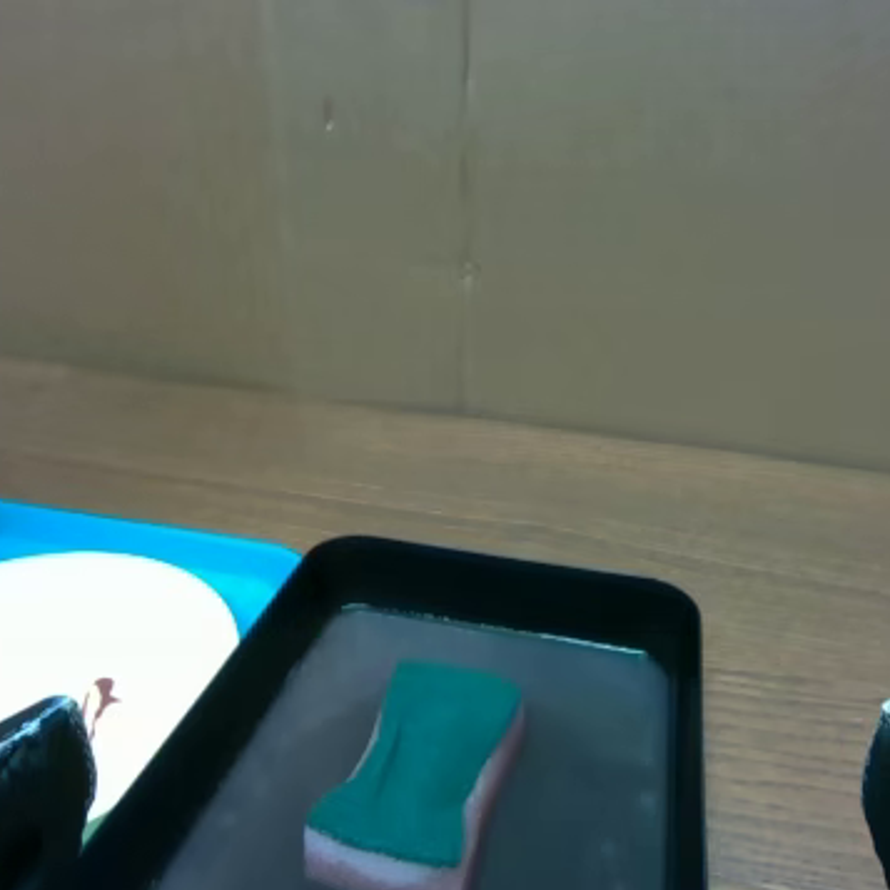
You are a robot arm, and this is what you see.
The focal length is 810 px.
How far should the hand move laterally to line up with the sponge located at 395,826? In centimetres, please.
left 2.7 centimetres

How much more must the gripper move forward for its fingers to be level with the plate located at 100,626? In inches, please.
9.4 inches

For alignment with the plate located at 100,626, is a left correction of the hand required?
yes

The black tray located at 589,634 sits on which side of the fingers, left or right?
right

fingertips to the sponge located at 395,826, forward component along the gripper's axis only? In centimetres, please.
11.8 centimetres

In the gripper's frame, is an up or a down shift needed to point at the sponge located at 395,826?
down

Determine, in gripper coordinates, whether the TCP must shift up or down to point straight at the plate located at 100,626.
down

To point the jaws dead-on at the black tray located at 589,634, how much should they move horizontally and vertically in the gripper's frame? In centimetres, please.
right 5.4 centimetres, then down 17.5 centimetres

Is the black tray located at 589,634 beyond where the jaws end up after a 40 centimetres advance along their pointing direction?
no

